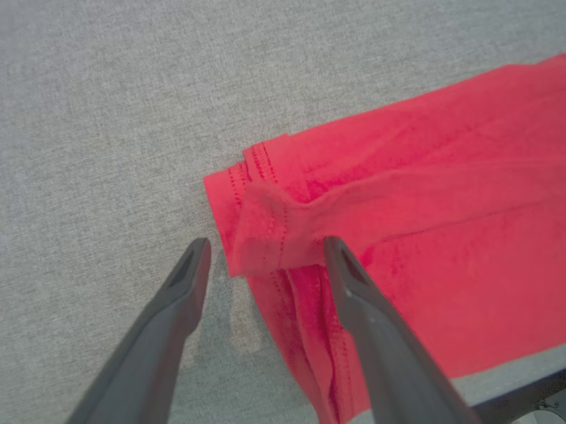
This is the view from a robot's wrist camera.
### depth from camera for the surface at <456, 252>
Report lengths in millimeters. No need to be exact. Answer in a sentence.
It's roughly 136 millimeters from the lens.

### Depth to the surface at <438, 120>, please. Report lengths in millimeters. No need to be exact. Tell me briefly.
134 millimeters or so.

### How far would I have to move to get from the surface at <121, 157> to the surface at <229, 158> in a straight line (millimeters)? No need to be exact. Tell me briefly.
Straight line: 53 millimeters.

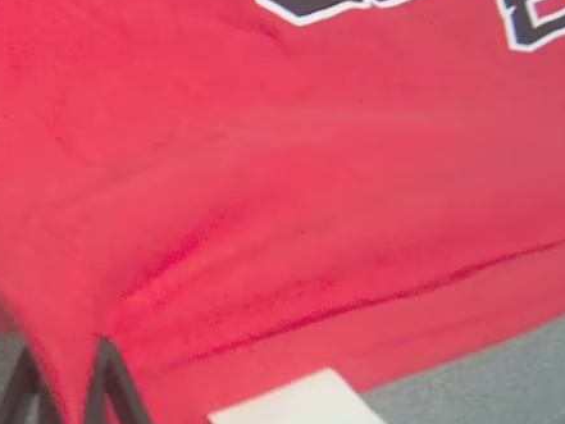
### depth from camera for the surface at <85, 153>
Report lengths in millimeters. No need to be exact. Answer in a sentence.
It's roughly 158 millimeters from the lens.

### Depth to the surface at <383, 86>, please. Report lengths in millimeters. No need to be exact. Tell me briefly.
223 millimeters or so.

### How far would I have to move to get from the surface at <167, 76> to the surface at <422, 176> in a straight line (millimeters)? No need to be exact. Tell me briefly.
Straight line: 82 millimeters.

